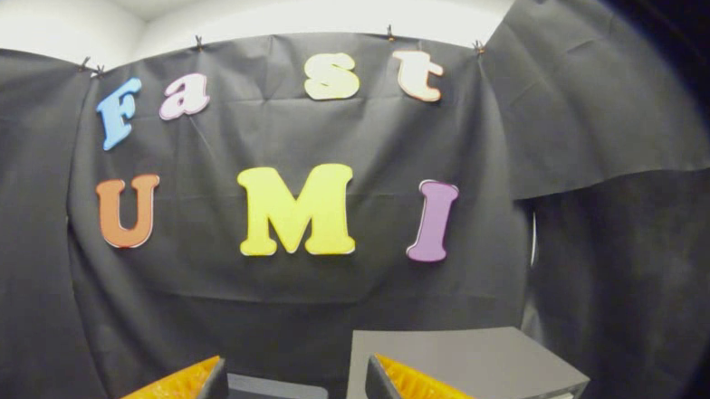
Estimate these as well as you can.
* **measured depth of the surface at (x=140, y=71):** 441 millimetres
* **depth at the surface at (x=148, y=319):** 383 millimetres
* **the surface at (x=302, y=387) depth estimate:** 378 millimetres
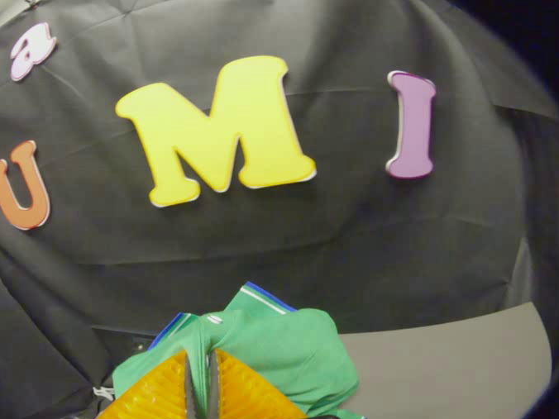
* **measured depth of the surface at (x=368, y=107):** 512 millimetres
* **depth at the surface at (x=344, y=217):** 600 millimetres
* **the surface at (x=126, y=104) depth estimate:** 462 millimetres
